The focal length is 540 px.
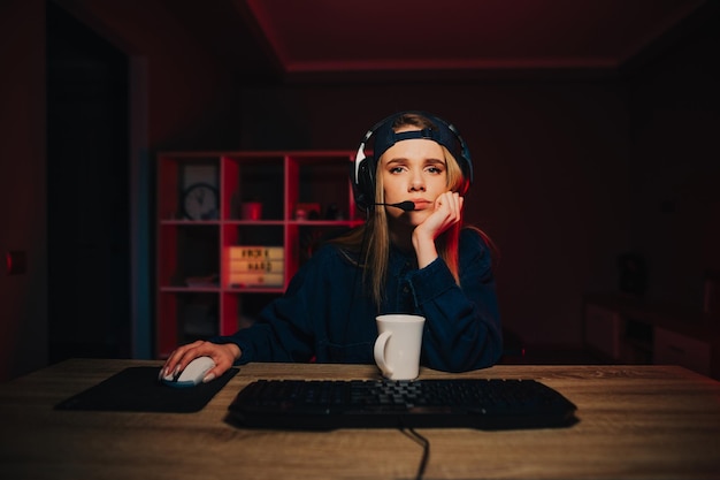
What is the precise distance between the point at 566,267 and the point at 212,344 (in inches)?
188

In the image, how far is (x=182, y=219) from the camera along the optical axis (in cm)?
333

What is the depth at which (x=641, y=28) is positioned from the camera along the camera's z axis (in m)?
4.18

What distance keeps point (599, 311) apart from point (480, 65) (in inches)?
95.5

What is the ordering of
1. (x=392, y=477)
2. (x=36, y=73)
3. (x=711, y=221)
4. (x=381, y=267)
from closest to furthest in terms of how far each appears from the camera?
(x=392, y=477) → (x=381, y=267) → (x=36, y=73) → (x=711, y=221)

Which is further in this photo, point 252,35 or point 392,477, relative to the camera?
point 252,35

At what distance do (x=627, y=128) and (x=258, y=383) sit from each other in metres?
5.33

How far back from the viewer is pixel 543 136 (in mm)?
5266

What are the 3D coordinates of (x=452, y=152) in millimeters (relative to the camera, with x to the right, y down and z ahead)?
(223, -211, 1309)

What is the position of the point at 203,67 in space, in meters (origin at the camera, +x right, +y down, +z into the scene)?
(-1.22, -1.35, 4.23)

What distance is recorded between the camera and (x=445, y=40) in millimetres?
4480

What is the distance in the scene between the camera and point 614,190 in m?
5.25

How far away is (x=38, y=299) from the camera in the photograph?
2.29m

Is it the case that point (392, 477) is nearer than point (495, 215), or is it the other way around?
point (392, 477)

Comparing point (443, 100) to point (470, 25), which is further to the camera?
point (443, 100)

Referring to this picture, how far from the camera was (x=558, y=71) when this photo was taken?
5.00m

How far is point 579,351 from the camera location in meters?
5.09

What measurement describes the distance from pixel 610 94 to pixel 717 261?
2.17 metres

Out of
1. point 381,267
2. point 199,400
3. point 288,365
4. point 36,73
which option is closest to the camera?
point 199,400

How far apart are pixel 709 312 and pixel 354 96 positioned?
138 inches

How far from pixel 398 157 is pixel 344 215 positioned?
8.90 feet

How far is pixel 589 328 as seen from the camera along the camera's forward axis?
4.84 m

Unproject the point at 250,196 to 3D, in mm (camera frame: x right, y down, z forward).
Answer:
(-1070, -426, 5289)
